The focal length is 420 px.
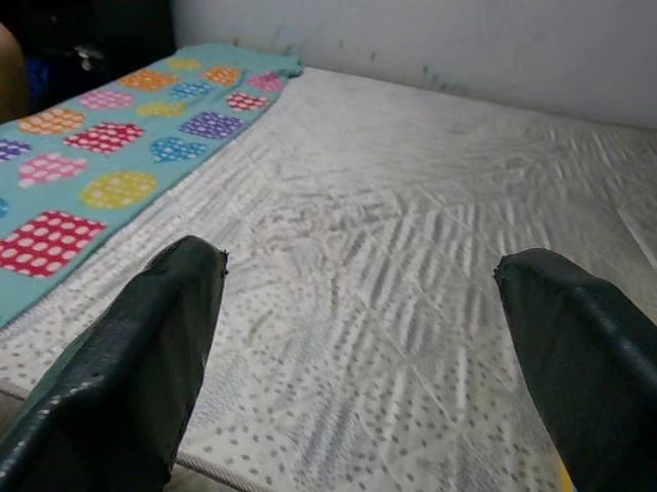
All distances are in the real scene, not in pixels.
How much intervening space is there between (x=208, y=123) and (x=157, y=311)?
3.492ft

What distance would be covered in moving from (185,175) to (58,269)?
1.016 feet

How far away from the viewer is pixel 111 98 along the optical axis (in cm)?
111.1

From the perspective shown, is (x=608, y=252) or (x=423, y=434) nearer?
(x=423, y=434)

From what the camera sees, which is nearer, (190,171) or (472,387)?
(472,387)

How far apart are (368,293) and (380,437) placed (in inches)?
8.64

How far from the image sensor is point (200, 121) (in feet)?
3.461

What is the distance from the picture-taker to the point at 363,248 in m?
0.716

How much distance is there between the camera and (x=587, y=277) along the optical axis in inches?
3.08

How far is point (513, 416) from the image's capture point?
1.617ft

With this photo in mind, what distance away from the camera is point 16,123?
38.16 inches

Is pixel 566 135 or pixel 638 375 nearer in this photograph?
pixel 638 375

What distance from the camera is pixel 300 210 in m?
0.790

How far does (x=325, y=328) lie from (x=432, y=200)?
16.12 inches

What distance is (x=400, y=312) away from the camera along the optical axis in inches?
23.92

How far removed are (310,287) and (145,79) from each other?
965mm

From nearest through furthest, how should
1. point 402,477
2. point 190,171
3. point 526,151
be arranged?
point 402,477
point 190,171
point 526,151

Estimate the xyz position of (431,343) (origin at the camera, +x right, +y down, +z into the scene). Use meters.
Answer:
(0.141, 0.137, 0.567)

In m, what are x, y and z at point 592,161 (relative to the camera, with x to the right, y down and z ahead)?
(0.681, -0.210, 1.072)

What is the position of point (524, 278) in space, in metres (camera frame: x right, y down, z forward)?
(0.042, 0.008, 0.090)

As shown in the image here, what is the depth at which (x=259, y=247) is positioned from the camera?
696 mm

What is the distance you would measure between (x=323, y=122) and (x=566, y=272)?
3.563ft

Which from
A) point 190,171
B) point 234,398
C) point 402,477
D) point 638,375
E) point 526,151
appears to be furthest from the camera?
point 526,151
